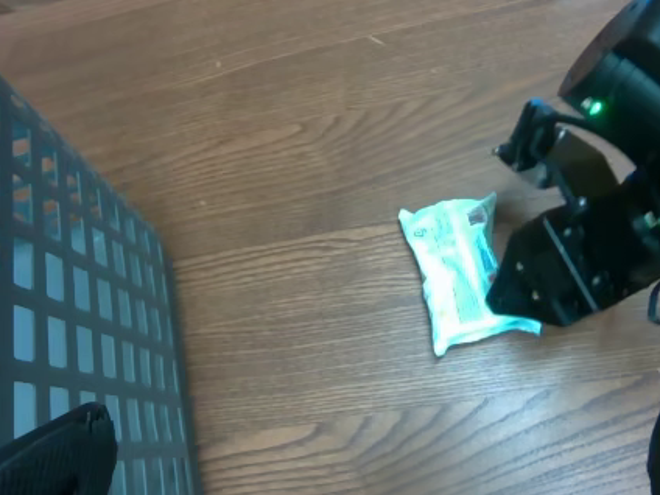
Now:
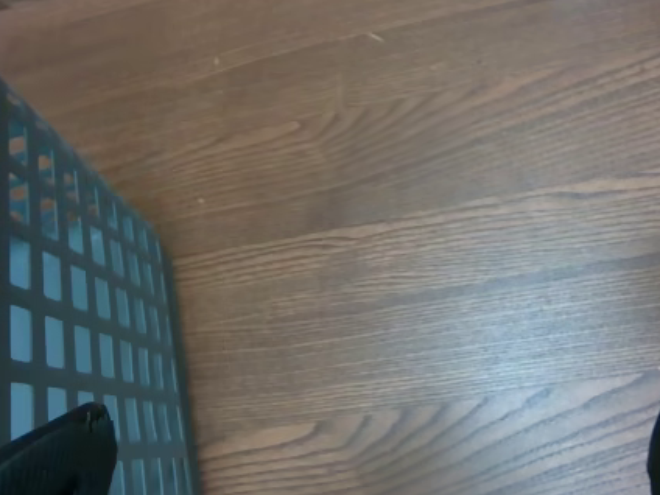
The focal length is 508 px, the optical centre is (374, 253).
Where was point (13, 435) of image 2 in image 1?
[16, 433]
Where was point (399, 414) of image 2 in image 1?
[400, 415]
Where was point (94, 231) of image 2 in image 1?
[96, 232]
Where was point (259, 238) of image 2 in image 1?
[260, 240]
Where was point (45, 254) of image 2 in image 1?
[48, 255]
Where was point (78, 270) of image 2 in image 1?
[81, 270]
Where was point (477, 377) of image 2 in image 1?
[477, 378]
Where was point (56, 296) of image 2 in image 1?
[59, 297]
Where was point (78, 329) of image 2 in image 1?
[80, 329]
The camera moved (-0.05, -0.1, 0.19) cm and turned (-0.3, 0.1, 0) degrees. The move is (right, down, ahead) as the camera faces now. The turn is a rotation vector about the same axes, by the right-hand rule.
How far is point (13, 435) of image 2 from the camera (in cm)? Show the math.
Match in image 1: (16, 433)
Lens distortion: small
Without the rotation = (16, 433) rotated by (0.3, -0.1, 0) degrees = (15, 430)
Shift in y = 430 - 435 = -5 px, too small to triangulate
Depth ≈ 20.7 cm
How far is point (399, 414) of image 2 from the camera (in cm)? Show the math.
Match in image 1: (400, 415)
Lens distortion: small
Without the rotation = (400, 415) rotated by (0.3, -0.1, 0) degrees = (399, 412)
Shift in y = 412 - 414 = -2 px, too small to triangulate
Depth ≈ 39.6 cm
